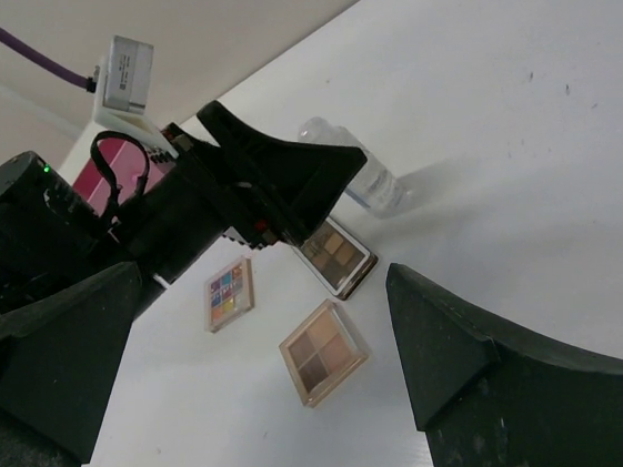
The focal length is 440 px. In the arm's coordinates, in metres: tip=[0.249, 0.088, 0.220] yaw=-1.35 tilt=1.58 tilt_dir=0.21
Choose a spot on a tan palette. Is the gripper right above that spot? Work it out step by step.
Tan palette: pixel (324, 352)
Spot straight below the gripper: (510, 412)
Offset right in the picture ~ -0.131 m
Offset up in the picture ~ 0.075 m
Picture right, in the arm's axes = (cos(yaw), sin(yaw)) = (cos(-1.35), sin(-1.35)) = (0.219, -0.976)
Picture up, in the arm's axes = (-sin(yaw), cos(yaw)) = (0.976, 0.219)
Move = offset right * picture right + offset up * picture up = -0.131 * (0.219, -0.976) + 0.075 * (0.976, 0.219) = (0.045, 0.144) m
Goal = tip + move = (0.249, 0.088) + (0.045, 0.144) = (0.294, 0.232) m
Length of the move = sqrt(0.045**2 + 0.144**2) = 0.151 m
Lined up (within 0.02 m)? 0.151 >= 0.02, so no
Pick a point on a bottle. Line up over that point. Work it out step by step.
Bottle: pixel (373, 182)
Spot straight below the gripper: (510, 412)
Offset right in the picture ~ -0.034 m
Offset up in the picture ~ 0.185 m
Picture right, in the arm's axes = (cos(yaw), sin(yaw)) = (cos(-1.35), sin(-1.35)) = (0.219, -0.976)
Picture up, in the arm's axes = (-sin(yaw), cos(yaw)) = (0.976, 0.219)
Move = offset right * picture right + offset up * picture up = -0.034 * (0.219, -0.976) + 0.185 * (0.976, 0.219) = (0.173, 0.074) m
Goal = tip + move = (0.249, 0.088) + (0.173, 0.074) = (0.422, 0.162) m
Length of the move = sqrt(0.173**2 + 0.074**2) = 0.188 m
Lined up before moving (within 0.02 m)? 0.188 >= 0.02, so no
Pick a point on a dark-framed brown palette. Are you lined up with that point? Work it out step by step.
Dark-framed brown palette: pixel (334, 253)
Spot straight below the gripper: (510, 412)
Offset right in the picture ~ -0.109 m
Offset up in the picture ~ 0.168 m
Picture right, in the arm's axes = (cos(yaw), sin(yaw)) = (cos(-1.35), sin(-1.35)) = (0.219, -0.976)
Picture up, in the arm's axes = (-sin(yaw), cos(yaw)) = (0.976, 0.219)
Move = offset right * picture right + offset up * picture up = -0.109 * (0.219, -0.976) + 0.168 * (0.976, 0.219) = (0.140, 0.143) m
Goal = tip + move = (0.249, 0.088) + (0.140, 0.143) = (0.389, 0.231) m
Length of the move = sqrt(0.140**2 + 0.143**2) = 0.200 m
Lined up (within 0.02 m)? 0.200 >= 0.02, so no
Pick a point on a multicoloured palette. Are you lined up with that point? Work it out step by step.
Multicoloured palette: pixel (230, 293)
Spot straight below the gripper: (510, 412)
Offset right in the picture ~ -0.260 m
Offset up in the picture ~ 0.184 m
Picture right, in the arm's axes = (cos(yaw), sin(yaw)) = (cos(-1.35), sin(-1.35)) = (0.219, -0.976)
Picture up, in the arm's axes = (-sin(yaw), cos(yaw)) = (0.976, 0.219)
Move = offset right * picture right + offset up * picture up = -0.260 * (0.219, -0.976) + 0.184 * (0.976, 0.219) = (0.123, 0.294) m
Goal = tip + move = (0.249, 0.088) + (0.123, 0.294) = (0.372, 0.382) m
Length of the move = sqrt(0.123**2 + 0.294**2) = 0.319 m
Lined up (within 0.02 m)? 0.319 >= 0.02, so no
